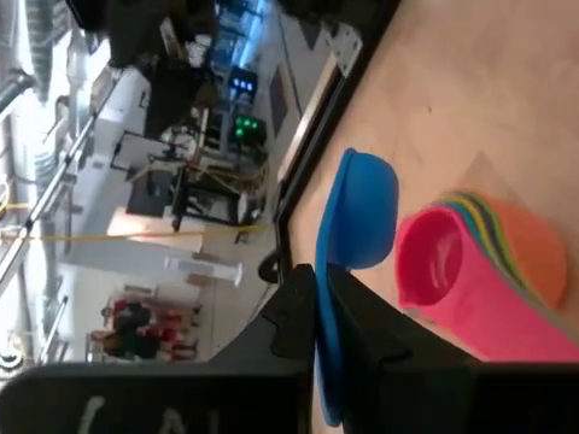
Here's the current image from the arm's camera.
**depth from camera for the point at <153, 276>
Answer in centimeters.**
Estimated at 444.9cm.

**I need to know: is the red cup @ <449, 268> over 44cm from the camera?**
no

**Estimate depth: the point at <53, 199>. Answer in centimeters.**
Its depth is about 439.4cm.

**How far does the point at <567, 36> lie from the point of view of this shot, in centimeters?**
I'd say 25.3cm.

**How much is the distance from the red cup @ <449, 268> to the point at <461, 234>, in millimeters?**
Estimated: 39mm.

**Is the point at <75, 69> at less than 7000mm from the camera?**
yes

